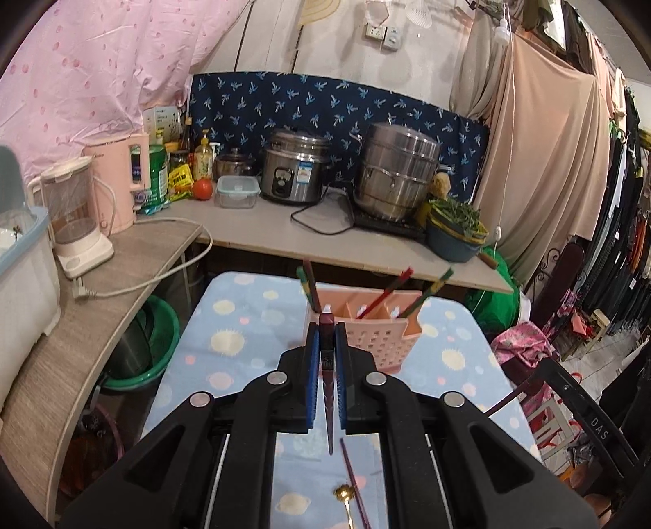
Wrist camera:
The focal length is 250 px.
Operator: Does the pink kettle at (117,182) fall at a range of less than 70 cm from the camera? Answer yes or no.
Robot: yes
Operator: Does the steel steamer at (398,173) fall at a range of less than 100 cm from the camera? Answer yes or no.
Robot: yes
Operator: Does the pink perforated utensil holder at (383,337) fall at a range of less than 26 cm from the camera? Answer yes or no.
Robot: no
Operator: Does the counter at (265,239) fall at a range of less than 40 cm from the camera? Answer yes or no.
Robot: no
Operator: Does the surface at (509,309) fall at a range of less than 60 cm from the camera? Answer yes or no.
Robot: no
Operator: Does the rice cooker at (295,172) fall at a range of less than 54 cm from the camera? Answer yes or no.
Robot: no
